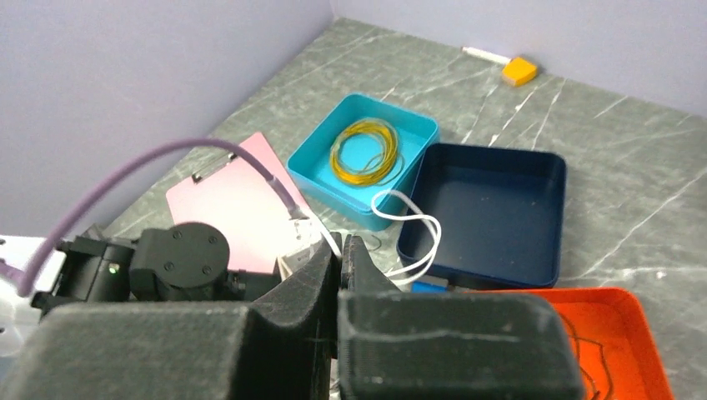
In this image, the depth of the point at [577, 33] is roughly 21 in.
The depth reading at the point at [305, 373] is 2 in.
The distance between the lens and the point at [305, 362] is 2 in.
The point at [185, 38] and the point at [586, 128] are 27 in apart.
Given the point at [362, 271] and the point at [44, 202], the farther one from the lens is the point at [44, 202].
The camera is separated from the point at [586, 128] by 21 in.
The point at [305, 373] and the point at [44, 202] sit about 30 in from each other.
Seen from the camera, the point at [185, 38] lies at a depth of 26 in.
